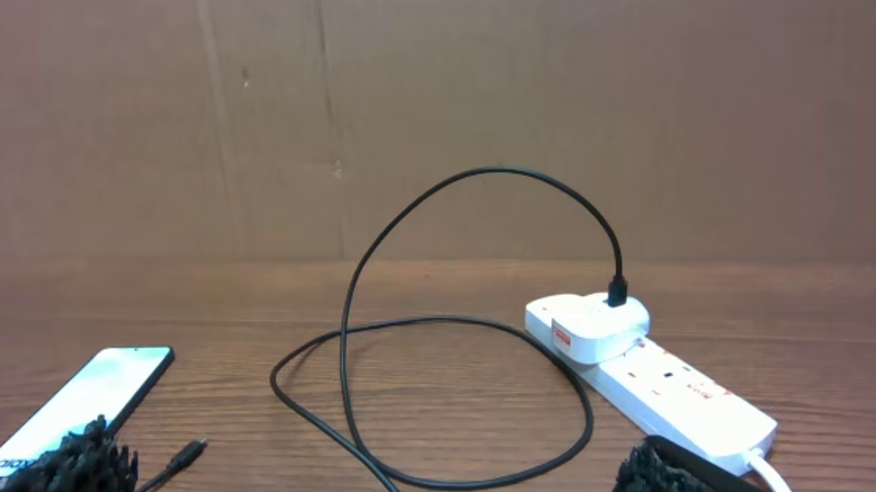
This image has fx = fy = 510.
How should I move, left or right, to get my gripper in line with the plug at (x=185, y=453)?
left
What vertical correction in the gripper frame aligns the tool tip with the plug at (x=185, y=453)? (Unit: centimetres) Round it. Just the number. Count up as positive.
-19
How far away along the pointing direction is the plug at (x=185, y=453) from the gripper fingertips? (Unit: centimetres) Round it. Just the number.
20
